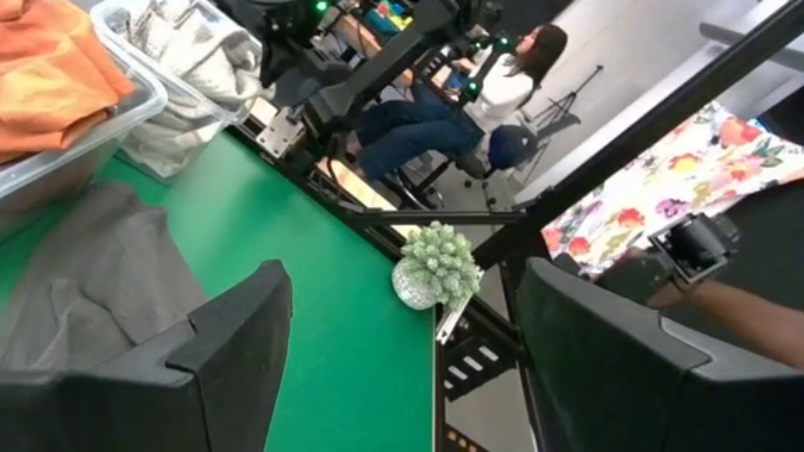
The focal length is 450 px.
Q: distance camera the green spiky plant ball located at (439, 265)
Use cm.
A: 84.0 centimetres
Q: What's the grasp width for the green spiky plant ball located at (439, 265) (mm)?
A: 119 millimetres
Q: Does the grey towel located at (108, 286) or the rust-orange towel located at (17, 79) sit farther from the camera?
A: the grey towel
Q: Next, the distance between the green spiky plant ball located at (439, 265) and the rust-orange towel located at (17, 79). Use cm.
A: 67.7 centimetres
